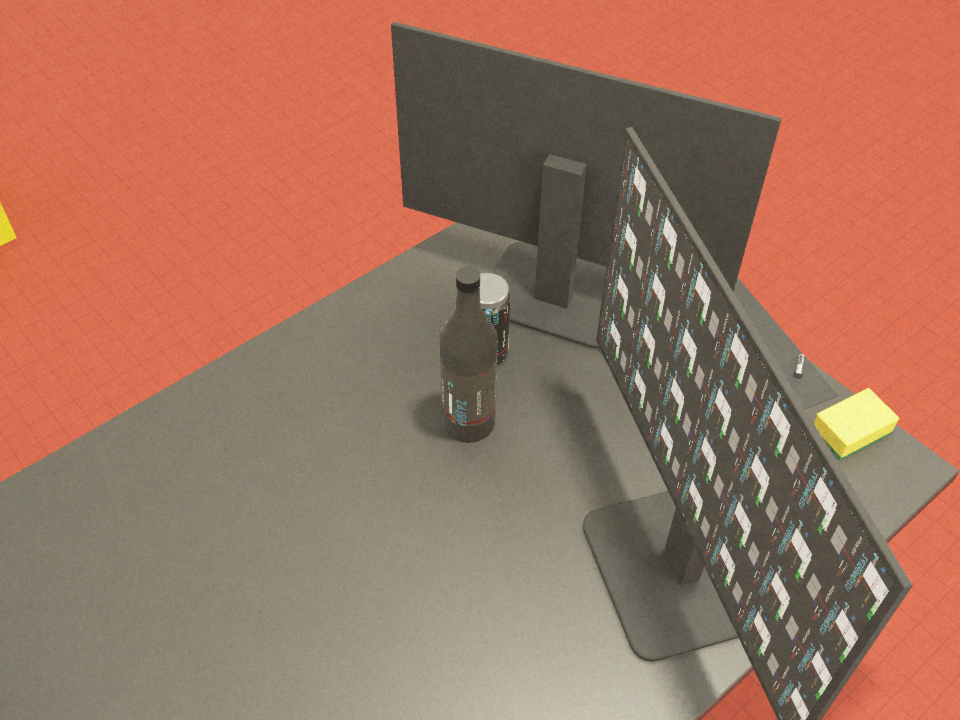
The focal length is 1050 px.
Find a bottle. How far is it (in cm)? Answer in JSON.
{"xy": [468, 364], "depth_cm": 135.5}
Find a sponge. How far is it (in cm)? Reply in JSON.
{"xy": [855, 423], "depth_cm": 146.8}
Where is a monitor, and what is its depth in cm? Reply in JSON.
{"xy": [562, 165], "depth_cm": 144.5}
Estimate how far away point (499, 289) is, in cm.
148.3
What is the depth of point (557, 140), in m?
1.44
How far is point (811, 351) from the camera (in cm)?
256.5
